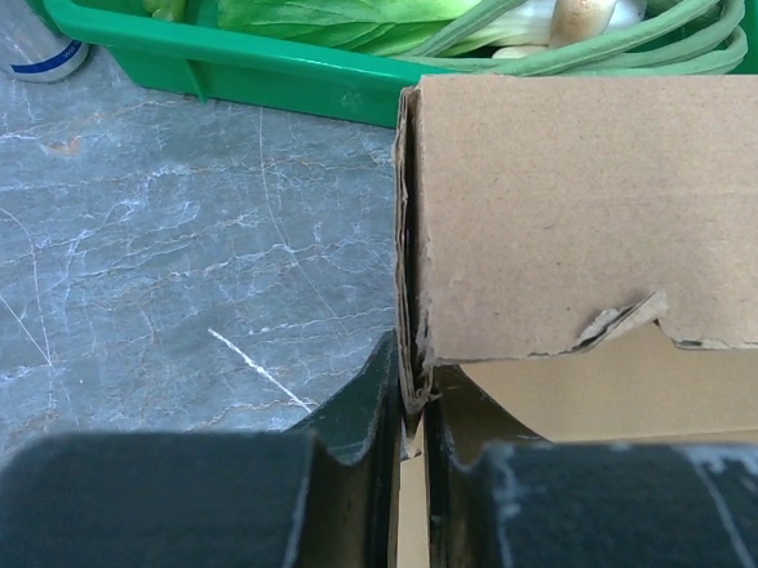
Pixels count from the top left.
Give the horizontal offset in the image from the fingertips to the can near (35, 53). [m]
Left by 0.203m.
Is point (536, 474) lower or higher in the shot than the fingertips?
Lower.
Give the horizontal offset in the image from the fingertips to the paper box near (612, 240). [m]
Right by 0.035m.
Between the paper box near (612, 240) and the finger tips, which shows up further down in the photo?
The finger tips.
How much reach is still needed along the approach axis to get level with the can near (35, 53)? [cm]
~18.6cm.
